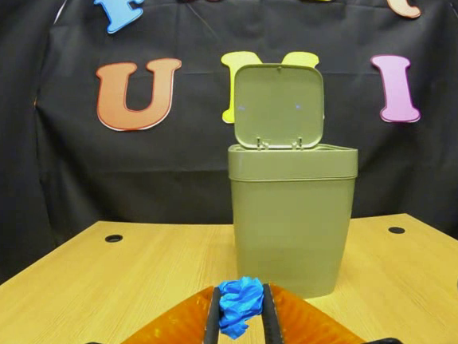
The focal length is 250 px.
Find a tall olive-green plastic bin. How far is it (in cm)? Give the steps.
Position in the image: (293, 172)
Endpoints: (229, 175), (353, 185)
Apparent size = √((353 − 229)² + (185 − 175)²) = 124 px
True size ≈ 17.0 cm
Depth = focal length × true size / apparent size = 250 × 17.0 / 124 = 34.3 cm
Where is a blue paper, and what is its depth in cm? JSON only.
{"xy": [240, 290], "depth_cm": 13.4}
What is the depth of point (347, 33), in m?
0.702
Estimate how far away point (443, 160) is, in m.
0.743
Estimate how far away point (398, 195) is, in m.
0.790
